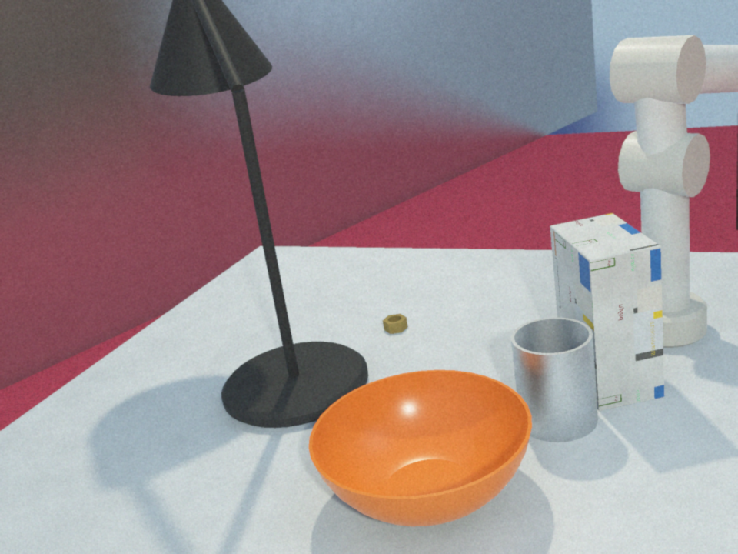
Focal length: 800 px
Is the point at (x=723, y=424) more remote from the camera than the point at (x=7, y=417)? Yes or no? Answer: No
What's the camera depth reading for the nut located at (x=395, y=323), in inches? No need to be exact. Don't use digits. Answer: Thirty-eight inches
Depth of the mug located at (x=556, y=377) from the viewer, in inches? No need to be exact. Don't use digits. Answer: Twenty-seven inches
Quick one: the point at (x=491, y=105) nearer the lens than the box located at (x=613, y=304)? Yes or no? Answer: No
